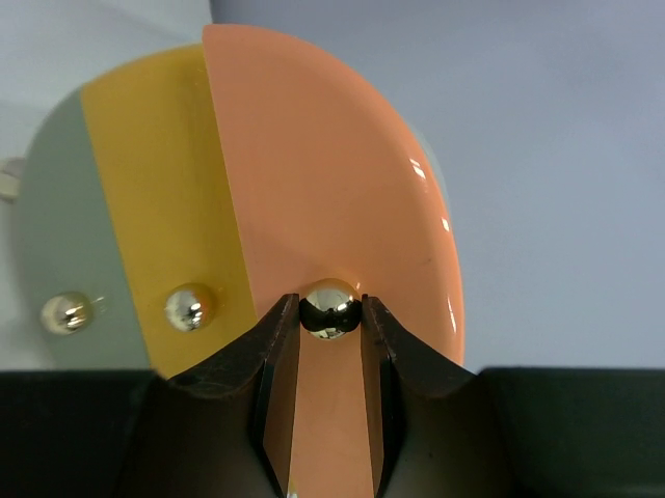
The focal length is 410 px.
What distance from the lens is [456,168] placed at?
48.4 cm

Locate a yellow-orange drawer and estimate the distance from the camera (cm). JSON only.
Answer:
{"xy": [157, 187], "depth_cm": 18.7}

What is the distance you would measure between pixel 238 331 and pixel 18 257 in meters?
0.14

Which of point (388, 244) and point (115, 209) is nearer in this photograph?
point (388, 244)

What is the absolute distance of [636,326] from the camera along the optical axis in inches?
17.89

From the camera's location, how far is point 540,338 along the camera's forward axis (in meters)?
0.49

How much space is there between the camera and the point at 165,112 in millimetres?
178

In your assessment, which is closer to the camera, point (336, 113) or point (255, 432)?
point (255, 432)

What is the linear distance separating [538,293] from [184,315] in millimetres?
432

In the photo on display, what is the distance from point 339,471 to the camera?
0.16 meters

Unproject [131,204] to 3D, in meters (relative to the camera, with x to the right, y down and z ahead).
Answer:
(-0.093, -0.020, 0.192)

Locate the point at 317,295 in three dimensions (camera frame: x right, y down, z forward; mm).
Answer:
(-4, 17, 143)

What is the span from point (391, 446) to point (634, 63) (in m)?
0.52

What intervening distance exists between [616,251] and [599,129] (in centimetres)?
13.6

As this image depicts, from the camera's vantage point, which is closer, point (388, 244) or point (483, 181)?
point (388, 244)

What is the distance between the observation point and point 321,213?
157 mm

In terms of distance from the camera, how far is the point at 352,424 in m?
0.15

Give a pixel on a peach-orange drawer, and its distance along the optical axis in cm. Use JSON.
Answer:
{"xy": [333, 167], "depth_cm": 15.4}

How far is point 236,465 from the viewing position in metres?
0.06
